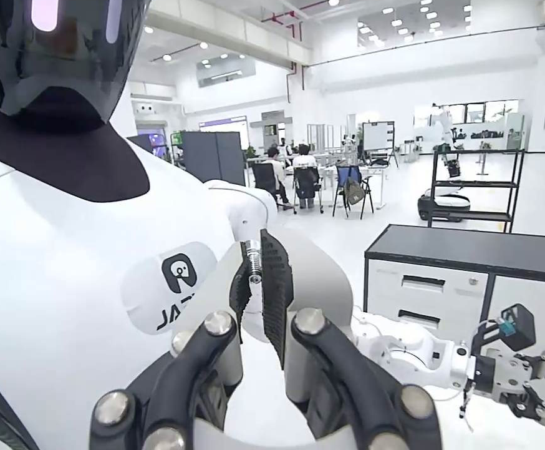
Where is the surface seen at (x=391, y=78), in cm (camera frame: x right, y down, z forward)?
(262.6, -331.3, 685.1)

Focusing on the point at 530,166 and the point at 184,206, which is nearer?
the point at 184,206

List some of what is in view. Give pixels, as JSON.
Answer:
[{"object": "small metal pin", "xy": [254, 261]}]

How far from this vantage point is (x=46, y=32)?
216 millimetres

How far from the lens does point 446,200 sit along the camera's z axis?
3.555m

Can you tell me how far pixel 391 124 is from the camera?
6617 mm

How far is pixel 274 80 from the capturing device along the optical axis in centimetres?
702.5

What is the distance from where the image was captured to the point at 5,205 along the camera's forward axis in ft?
0.694

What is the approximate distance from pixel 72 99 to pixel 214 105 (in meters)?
7.259

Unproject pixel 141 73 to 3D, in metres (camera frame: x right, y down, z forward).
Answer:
(-2.778, -3.139, 6.499)

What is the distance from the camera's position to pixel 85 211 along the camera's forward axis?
0.234 meters

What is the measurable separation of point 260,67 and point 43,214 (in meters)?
7.561

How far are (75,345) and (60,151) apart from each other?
0.159 metres

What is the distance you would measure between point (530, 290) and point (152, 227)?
3.164 ft

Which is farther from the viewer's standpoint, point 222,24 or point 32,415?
point 222,24

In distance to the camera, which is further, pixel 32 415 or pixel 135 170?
pixel 135 170

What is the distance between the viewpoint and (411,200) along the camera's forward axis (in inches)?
207.71

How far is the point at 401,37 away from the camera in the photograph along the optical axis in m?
6.758
